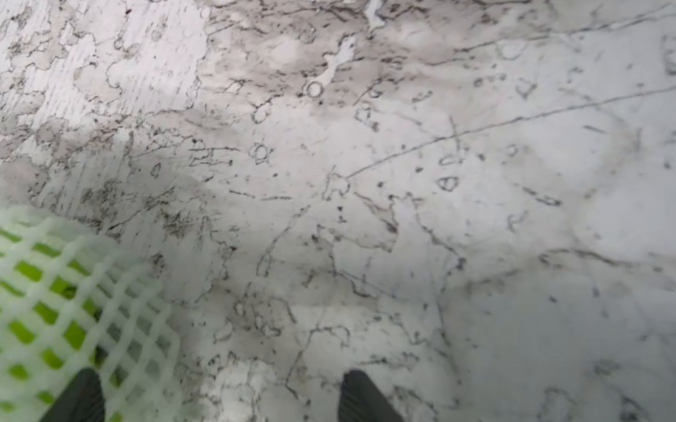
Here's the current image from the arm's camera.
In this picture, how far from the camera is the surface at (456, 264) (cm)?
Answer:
13.9 centimetres
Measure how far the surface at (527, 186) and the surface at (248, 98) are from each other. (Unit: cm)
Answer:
8.9 centimetres
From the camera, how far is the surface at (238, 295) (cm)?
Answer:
14.5 centimetres
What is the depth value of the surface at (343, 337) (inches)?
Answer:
5.5 inches
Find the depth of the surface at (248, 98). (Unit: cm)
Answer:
15.3 centimetres
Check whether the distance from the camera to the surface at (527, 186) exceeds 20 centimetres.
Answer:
No
